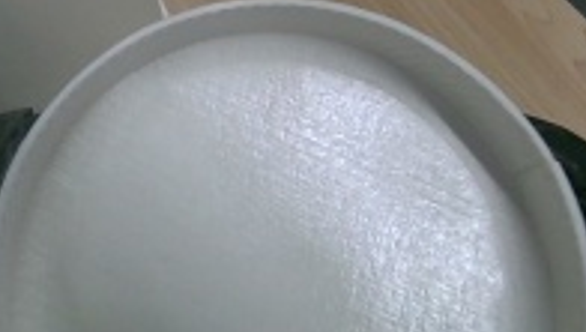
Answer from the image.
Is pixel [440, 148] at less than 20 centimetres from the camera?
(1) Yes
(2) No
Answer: (1) Yes
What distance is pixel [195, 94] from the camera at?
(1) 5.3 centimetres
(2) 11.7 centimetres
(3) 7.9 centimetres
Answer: (3) 7.9 centimetres
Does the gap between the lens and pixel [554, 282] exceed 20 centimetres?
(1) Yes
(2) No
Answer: (2) No
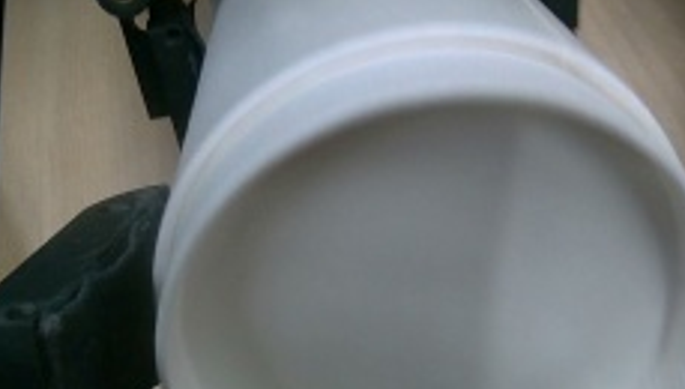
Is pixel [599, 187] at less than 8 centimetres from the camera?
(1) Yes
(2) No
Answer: (1) Yes
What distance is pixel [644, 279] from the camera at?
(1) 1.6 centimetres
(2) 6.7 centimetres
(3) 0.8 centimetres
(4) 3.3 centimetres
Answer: (2) 6.7 centimetres
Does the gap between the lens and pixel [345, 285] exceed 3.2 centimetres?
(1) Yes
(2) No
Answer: (1) Yes
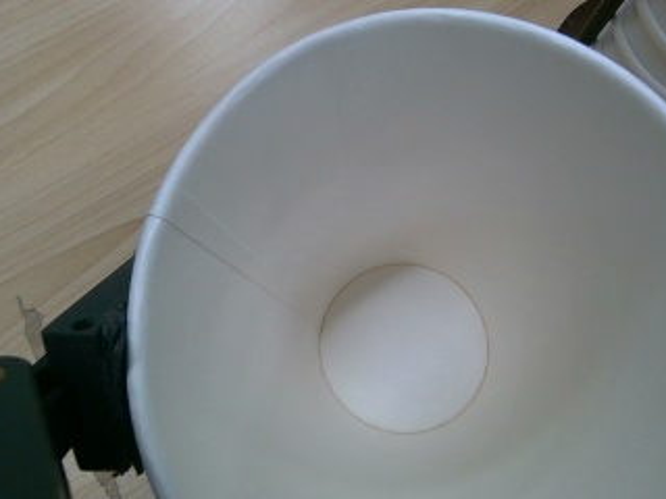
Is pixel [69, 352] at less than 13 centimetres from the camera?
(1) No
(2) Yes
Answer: (2) Yes
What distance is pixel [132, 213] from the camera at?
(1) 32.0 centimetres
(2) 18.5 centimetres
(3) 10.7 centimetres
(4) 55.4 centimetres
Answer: (2) 18.5 centimetres
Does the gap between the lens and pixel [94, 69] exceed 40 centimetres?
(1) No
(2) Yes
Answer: (1) No
